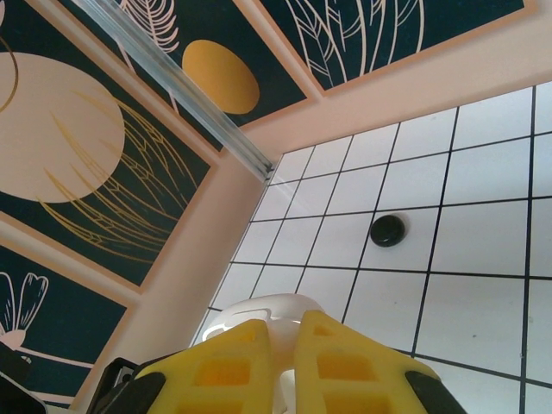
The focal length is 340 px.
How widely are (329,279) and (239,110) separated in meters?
0.446

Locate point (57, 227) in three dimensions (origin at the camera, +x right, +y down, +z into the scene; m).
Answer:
(-0.367, 0.028, 0.568)

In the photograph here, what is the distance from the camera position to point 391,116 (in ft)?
2.038

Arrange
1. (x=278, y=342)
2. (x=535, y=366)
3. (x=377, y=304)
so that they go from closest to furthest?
1. (x=278, y=342)
2. (x=535, y=366)
3. (x=377, y=304)

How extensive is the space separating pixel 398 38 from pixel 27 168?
616 millimetres

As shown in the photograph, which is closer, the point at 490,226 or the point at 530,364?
the point at 530,364

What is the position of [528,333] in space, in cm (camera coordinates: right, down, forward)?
(23.6, 11.5, 31.6)

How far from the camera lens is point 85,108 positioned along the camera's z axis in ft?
2.021

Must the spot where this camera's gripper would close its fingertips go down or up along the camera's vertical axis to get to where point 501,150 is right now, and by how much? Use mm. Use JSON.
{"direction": "up", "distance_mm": 114}

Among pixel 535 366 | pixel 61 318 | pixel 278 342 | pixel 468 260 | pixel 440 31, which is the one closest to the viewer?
pixel 278 342

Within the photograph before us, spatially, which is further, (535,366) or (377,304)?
(377,304)

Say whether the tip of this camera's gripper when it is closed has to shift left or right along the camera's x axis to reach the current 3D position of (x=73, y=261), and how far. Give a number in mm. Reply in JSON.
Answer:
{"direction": "left", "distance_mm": 349}

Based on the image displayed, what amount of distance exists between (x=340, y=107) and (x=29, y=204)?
22.21 inches

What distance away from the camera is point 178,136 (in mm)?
741

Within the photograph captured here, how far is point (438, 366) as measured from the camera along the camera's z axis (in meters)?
0.347

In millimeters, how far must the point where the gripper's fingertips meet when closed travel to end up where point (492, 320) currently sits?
338

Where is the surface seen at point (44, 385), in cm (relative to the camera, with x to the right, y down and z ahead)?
(-36.5, 27.6, 53.3)

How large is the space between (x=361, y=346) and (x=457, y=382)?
1.089 ft

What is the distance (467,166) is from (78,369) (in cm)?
68.9

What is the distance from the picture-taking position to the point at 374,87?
23.07 inches

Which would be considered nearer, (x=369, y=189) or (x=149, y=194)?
(x=369, y=189)

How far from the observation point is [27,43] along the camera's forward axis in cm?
56.2

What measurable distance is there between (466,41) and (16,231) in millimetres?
726

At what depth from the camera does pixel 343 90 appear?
0.617 metres

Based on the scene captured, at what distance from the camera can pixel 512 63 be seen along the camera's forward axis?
47.0 centimetres

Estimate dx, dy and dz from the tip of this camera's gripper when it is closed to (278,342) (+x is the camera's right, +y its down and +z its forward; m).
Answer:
(-0.001, 0.001, -0.003)

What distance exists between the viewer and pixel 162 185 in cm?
70.7
